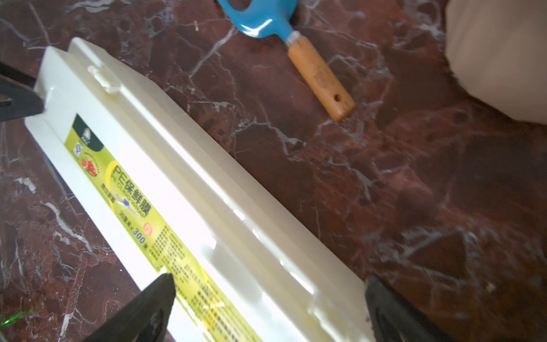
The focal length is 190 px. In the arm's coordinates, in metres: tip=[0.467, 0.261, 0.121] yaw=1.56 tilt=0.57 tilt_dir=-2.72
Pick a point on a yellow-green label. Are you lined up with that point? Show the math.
Yellow-green label: pixel (213, 314)
Spot straight below the gripper: (274, 271)
Gap right in the image ≈ -0.036 m
Gap up in the image ≈ -0.026 m
Image right, in the arm's axes = (cos(yaw), sin(yaw)) = (cos(1.56), sin(1.56)) = (0.011, 1.000)
Image up, in the arm's axes = (-sin(yaw), cos(yaw)) = (-1.000, 0.011)
Move = gap right × image right + gap up × image up = -0.036 × (0.011, 1.000) + (-0.026) × (-1.000, 0.011) = (0.026, -0.036) m
Goal = tip + move = (0.467, 0.261) + (0.026, -0.036) = (0.493, 0.225) m
Length of the move = √(0.026² + (-0.036)²) = 0.044 m
Lined up (within 0.02 m)? 0.044 ≥ 0.02, so no
